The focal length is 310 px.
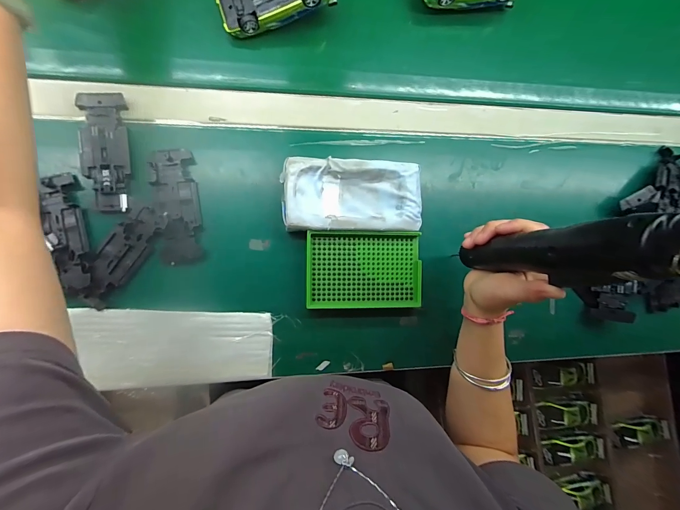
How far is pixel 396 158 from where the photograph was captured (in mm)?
385

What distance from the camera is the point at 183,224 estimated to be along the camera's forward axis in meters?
0.355

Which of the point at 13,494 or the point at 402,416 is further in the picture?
the point at 402,416

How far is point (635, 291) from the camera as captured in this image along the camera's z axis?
406mm

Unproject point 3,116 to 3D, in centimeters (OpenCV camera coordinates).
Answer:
(-23.9, -9.9, 22.3)

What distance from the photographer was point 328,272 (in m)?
0.375

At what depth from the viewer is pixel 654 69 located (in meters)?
0.558

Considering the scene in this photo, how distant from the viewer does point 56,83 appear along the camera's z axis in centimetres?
33.1

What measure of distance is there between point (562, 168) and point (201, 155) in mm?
474

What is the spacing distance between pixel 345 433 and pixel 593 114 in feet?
1.682

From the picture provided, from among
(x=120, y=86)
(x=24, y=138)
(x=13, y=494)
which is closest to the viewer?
(x=13, y=494)

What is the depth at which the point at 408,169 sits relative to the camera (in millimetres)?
369

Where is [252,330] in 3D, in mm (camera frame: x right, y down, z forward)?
(-103, 89, 368)

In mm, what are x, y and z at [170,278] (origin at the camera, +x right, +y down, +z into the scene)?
(-193, 27, 358)

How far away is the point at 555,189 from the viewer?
432 mm

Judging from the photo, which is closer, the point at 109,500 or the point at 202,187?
the point at 109,500

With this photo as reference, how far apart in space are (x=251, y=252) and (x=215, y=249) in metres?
0.040

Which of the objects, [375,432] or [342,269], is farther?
[342,269]

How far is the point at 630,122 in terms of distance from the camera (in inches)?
16.93

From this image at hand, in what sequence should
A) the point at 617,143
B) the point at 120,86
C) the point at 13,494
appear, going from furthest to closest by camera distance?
1. the point at 617,143
2. the point at 120,86
3. the point at 13,494

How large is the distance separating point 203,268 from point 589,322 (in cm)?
51.8

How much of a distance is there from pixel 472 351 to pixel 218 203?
340 millimetres

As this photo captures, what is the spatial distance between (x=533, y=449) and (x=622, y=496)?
0.216 metres
